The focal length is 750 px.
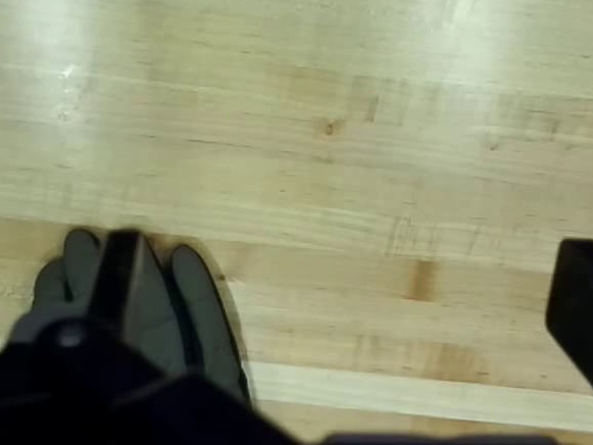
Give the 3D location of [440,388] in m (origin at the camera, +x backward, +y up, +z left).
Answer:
(-0.485, -0.103, -0.088)

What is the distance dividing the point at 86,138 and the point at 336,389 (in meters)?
0.219

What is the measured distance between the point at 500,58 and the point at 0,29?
0.268 metres

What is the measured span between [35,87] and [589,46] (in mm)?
299

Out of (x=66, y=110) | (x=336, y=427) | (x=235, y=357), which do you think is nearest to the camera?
(x=66, y=110)

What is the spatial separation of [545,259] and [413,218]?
83mm

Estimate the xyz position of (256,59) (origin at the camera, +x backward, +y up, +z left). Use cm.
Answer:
(-39.9, 8.8, 2.2)

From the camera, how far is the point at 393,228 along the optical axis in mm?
442

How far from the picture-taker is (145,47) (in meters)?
0.391

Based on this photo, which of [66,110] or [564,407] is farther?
[564,407]

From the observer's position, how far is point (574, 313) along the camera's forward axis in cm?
16.0

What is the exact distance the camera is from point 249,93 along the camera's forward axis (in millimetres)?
405

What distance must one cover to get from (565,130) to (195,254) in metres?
0.217

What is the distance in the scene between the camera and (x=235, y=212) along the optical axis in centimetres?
43.0

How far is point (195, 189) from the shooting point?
423mm

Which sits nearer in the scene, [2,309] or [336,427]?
[2,309]

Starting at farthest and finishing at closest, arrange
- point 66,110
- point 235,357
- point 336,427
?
point 336,427
point 235,357
point 66,110

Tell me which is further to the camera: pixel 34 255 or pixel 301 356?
pixel 301 356

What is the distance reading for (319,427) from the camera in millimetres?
489

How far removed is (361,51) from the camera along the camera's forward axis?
1.320 ft

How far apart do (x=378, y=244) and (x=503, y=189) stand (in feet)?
0.252

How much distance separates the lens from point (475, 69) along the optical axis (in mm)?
412

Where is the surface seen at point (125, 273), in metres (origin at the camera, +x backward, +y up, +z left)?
(-0.133, -0.009, 0.031)
